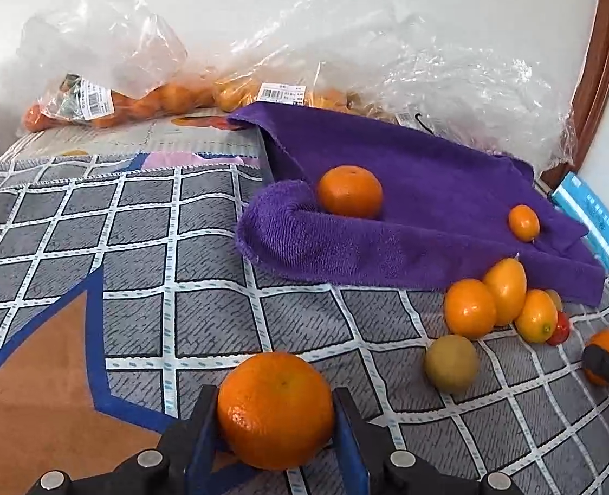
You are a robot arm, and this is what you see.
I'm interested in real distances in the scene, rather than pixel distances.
Straight-line distance, point (289, 61) to point (278, 373)? A rough figure will do. Don't use digits.
Answer: three hundred seventy-eight millimetres
Given point (233, 332) and point (175, 115), return the one farther from the camera.
Answer: point (175, 115)
what depth is point (289, 61) at
A rough figure will do. Don't use digits.
Answer: three hundred sixty-four millimetres
If I'm looking through this camera, how far away is point (119, 109)? A rough figure will do. Don't use digits.
Answer: two hundred eighty-eight millimetres
What is the distance between the camera and point (278, 373)? A rough figure will do. Don't use digits.
Answer: one hundred millimetres
Need depth of point (86, 213) from the camera. A rough figure will do. Don't use digits.
Answer: one hundred eighty-three millimetres
